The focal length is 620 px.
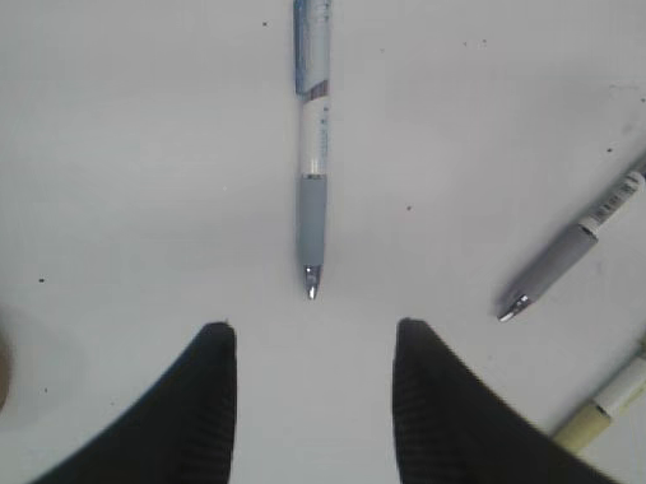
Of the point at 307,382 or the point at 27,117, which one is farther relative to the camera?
the point at 307,382

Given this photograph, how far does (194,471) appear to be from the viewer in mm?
86

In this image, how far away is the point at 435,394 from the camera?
92mm

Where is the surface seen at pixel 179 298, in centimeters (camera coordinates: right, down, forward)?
(-6.5, 2.5, 28.3)

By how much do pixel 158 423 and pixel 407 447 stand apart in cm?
4.6

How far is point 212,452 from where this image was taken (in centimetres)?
9.8

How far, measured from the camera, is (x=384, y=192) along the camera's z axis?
28.2 cm

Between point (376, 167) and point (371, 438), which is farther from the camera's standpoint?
point (371, 438)

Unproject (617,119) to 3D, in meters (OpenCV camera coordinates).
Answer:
(0.132, -0.056, 0.285)

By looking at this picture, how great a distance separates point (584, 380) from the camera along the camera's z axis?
304 mm

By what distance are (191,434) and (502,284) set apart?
0.759 ft

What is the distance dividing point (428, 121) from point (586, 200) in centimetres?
8.1

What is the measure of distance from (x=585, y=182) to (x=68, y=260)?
235 mm

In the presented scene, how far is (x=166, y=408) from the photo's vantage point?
88 millimetres

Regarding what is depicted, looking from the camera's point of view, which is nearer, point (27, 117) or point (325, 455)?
point (27, 117)

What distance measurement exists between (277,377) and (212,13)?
16.5cm

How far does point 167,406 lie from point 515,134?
234 millimetres

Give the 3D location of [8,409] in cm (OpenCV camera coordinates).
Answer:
(-14.1, 7.5, 28.5)

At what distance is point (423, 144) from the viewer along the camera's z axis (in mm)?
280

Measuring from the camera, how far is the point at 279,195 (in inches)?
10.99

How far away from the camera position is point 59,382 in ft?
0.934
